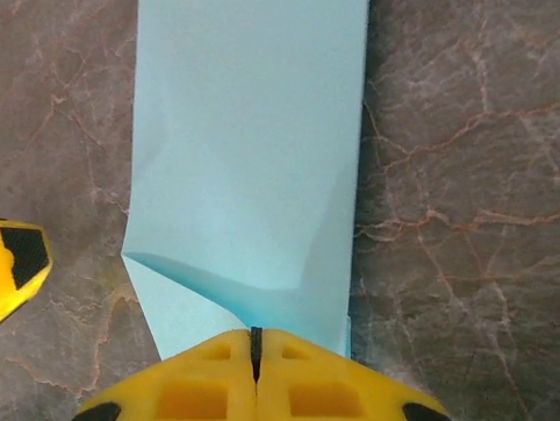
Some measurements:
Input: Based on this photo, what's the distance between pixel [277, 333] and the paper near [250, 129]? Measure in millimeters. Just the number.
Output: 59
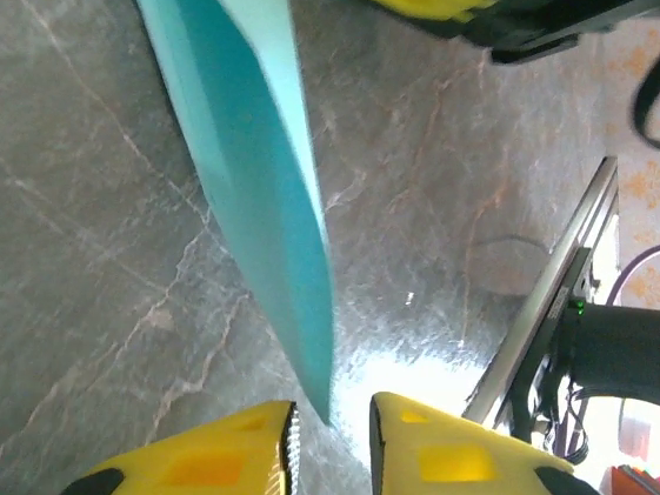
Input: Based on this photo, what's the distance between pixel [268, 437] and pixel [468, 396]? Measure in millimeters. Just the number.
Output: 171
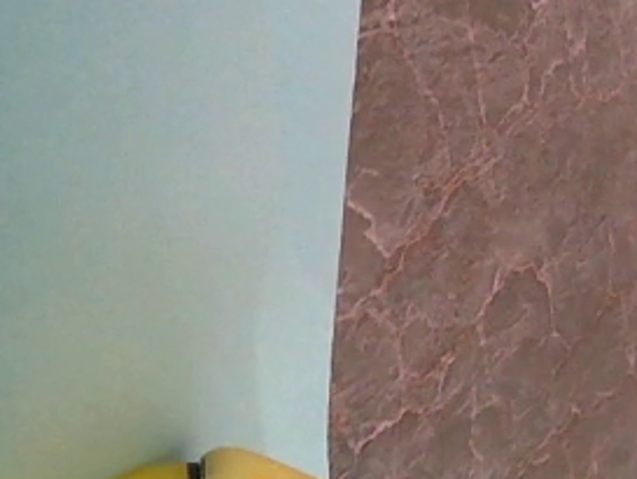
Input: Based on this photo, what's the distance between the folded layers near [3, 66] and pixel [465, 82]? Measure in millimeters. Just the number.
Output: 74
